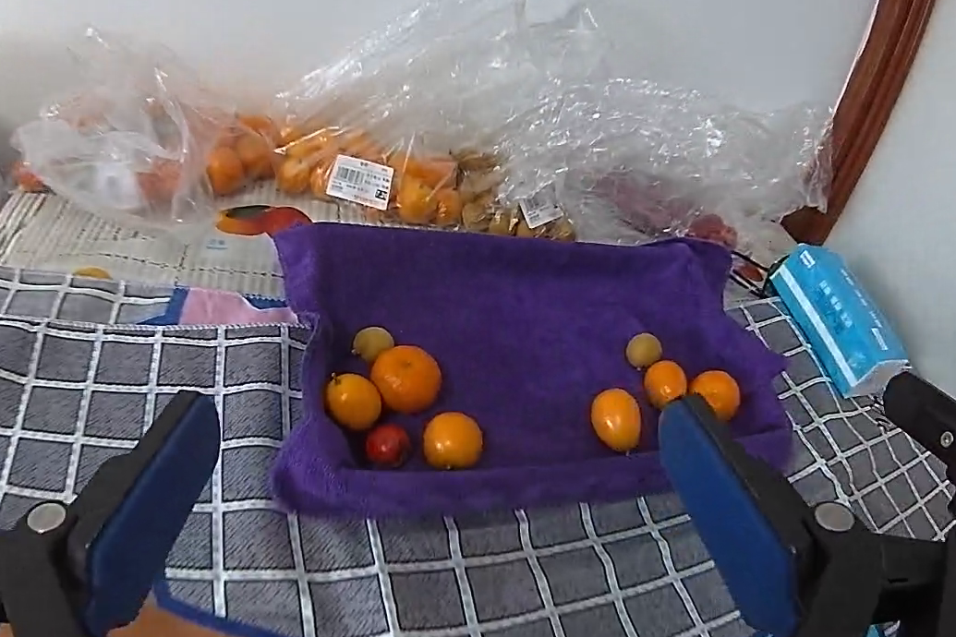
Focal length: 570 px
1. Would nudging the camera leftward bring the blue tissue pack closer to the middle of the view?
no
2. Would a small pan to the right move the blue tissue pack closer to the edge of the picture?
no
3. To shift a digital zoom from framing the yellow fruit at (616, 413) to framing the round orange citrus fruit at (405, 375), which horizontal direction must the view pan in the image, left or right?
left
